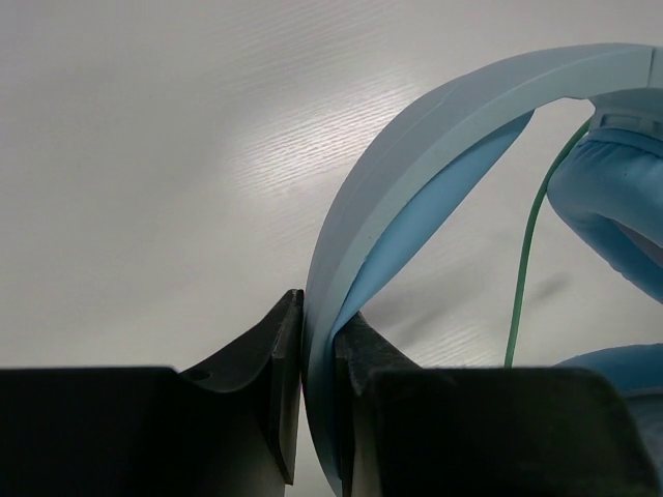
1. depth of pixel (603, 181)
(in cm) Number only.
13
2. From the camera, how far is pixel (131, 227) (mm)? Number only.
309
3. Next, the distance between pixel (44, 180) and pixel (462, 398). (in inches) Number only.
14
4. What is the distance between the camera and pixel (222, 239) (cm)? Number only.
32
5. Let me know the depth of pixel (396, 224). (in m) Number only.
0.10
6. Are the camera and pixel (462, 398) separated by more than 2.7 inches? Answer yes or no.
no
